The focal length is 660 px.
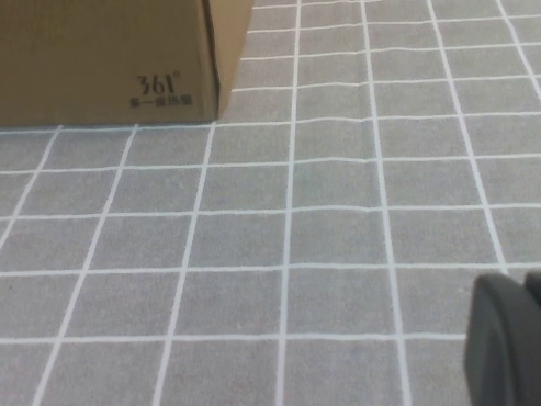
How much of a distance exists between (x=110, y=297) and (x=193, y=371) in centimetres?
5.8

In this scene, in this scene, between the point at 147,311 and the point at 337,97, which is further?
the point at 337,97

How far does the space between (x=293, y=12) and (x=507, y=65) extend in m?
0.16

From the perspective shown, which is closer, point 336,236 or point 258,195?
point 336,236

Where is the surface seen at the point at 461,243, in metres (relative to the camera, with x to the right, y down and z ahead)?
(0.087, 0.018, 0.305)

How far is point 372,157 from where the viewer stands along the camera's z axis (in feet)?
1.17

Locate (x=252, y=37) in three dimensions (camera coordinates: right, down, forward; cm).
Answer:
(-1.3, -11.8, 46.9)

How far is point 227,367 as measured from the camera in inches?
10.40

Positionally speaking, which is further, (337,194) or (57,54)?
(57,54)

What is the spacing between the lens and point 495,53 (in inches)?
16.79

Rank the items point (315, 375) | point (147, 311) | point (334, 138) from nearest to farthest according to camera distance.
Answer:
point (315, 375)
point (147, 311)
point (334, 138)

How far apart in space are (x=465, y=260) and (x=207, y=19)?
7.29 inches

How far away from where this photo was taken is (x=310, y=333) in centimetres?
27.3

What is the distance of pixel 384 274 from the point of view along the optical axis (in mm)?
294

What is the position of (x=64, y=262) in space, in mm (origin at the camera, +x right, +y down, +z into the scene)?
(-99, 29, 316)

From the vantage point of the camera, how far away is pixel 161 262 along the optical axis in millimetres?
311

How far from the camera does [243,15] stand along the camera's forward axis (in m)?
0.46

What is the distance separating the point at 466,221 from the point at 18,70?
0.27 m

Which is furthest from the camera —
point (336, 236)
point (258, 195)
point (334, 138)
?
point (334, 138)

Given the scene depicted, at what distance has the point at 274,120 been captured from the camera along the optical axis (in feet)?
1.28

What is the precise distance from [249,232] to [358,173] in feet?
0.23

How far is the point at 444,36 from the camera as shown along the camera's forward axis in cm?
44.7

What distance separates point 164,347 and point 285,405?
0.06 meters
